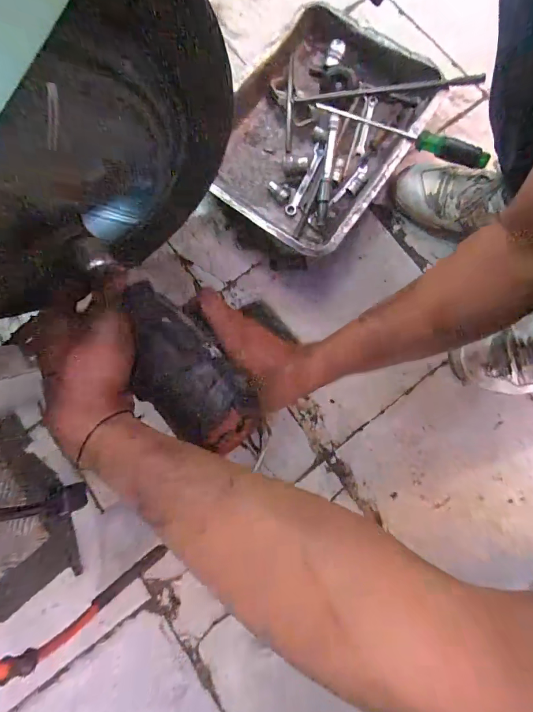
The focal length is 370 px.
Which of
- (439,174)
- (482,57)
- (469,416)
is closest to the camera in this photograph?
(439,174)

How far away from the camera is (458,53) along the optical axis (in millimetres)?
866

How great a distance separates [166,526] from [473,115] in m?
0.727

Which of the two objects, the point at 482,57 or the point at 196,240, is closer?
the point at 196,240

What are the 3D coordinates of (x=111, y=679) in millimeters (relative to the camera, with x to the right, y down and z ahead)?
(-202, 421, 583)

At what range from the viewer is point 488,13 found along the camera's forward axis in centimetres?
78.7

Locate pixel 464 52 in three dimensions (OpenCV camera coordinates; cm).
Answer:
(54.6, -83.9, 86.4)

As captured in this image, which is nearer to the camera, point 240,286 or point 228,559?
point 228,559

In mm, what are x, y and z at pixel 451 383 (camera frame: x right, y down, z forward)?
(281, 35, 547)

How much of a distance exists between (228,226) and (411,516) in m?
0.521

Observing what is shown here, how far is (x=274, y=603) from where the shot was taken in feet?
0.685

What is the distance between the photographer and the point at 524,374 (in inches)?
19.44

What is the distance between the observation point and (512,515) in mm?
534

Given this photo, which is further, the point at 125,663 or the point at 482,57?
the point at 482,57

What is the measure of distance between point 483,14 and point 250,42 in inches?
27.05

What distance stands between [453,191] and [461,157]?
0.051m

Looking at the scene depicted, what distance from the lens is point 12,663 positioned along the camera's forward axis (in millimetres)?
370

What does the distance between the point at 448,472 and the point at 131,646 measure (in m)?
0.497

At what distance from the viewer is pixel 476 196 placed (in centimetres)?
47.0

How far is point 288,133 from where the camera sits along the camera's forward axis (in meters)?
0.571

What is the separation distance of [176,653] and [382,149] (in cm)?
81.0

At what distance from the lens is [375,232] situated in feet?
1.848

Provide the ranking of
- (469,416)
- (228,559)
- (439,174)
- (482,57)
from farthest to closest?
(482,57) > (469,416) > (439,174) > (228,559)
